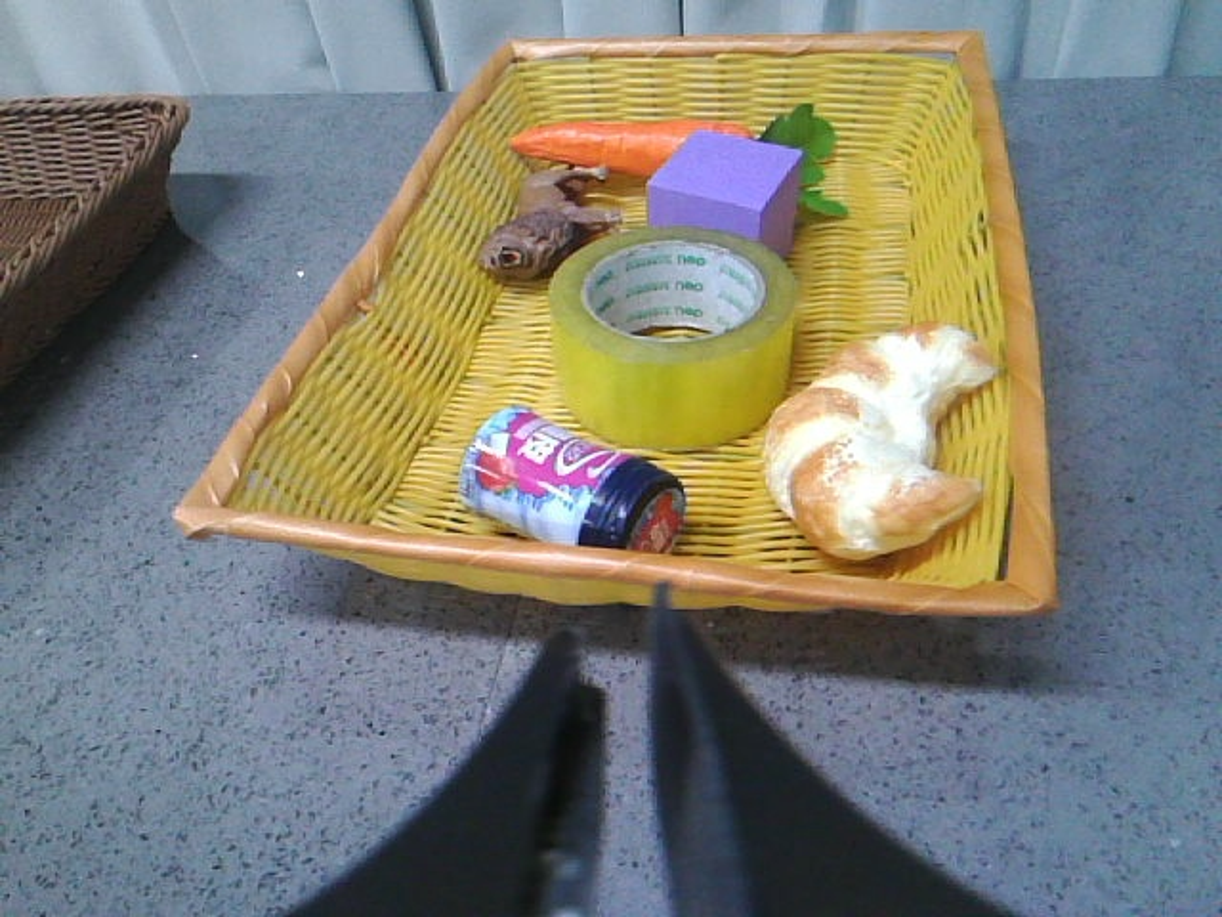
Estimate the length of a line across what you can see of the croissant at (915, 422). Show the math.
Real size ≈ 9.5 cm
Opposite edges: (797, 523), (992, 357)
Apparent size = sqrt((992 - 797)^2 + (523 - 357)^2) = 256 px
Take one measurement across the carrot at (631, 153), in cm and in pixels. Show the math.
Real size ≈ 3.0 cm
Opposite edges: (631, 124), (632, 177)
Apparent size = sqrt((632 - 631)^2 + (177 - 124)^2) = 53 px
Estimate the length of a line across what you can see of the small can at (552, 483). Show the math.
Real size ≈ 8.7 cm
Opposite edges: (468, 446), (676, 537)
Apparent size = sqrt((676 - 468)^2 + (537 - 446)^2) = 227 px
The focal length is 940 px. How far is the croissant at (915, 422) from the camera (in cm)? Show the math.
Distance = focal length * real size / apparent size = 940 * 9.5 / 256 = 34.9 cm
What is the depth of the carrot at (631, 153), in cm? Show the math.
Distance = focal length * real size / apparent size = 940 * 3.0 / 53 = 53.2 cm
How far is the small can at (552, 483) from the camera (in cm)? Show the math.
Distance = focal length * real size / apparent size = 940 * 8.7 / 227 = 36.0 cm
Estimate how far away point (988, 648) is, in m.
0.339
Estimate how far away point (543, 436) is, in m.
0.362
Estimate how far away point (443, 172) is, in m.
0.508
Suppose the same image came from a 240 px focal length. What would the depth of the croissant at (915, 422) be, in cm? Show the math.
Distance = focal length * real size / apparent size = 240 * 9.5 / 256 = 8.9 cm
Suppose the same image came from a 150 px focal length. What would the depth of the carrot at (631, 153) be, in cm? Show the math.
Distance = focal length * real size / apparent size = 150 * 3.0 / 53 = 8.5 cm
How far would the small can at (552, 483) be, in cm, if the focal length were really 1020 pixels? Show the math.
Distance = focal length * real size / apparent size = 1020 * 8.7 / 227 = 39.1 cm
